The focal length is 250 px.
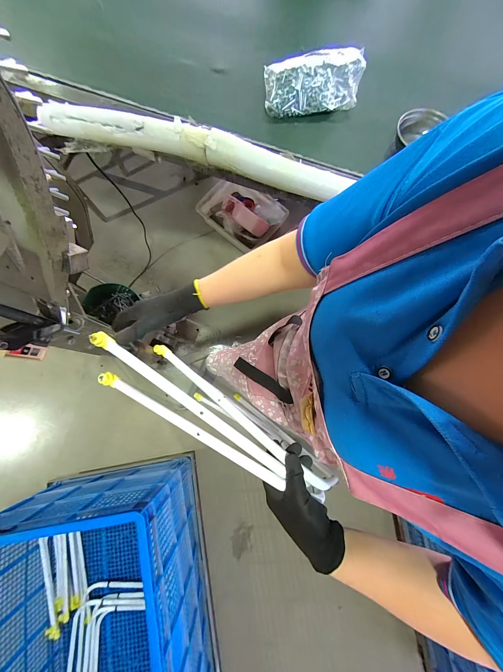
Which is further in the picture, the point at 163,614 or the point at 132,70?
the point at 132,70

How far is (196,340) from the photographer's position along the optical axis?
1381 mm

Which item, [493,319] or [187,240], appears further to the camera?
[187,240]

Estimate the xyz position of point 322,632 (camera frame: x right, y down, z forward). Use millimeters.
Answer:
(326, 1352, 1120)

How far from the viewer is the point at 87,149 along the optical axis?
730 mm

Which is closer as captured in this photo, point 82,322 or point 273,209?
point 82,322

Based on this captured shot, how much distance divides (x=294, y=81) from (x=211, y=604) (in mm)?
2047

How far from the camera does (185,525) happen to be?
1.034 m

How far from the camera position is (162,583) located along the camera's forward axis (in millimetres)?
737

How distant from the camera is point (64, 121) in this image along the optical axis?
26.78 inches

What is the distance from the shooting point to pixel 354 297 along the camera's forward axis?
21.9 cm

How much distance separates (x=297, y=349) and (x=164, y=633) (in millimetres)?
909

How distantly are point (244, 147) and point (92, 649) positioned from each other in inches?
80.11

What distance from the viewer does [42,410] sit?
1403 mm

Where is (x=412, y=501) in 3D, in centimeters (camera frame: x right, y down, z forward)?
(12.5, 12.8, 19.0)

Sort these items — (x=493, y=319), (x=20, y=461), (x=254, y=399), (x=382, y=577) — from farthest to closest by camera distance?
(x=20, y=461) > (x=254, y=399) > (x=382, y=577) > (x=493, y=319)

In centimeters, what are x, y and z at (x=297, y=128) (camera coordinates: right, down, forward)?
(13.6, -60.4, 71.6)

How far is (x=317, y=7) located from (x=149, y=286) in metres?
1.458

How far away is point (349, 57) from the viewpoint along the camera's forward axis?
2.205ft

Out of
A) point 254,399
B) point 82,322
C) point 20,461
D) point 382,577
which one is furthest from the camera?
point 20,461

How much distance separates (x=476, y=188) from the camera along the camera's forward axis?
0.533 feet

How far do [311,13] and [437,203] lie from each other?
4.409ft

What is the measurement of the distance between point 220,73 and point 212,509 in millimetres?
1799
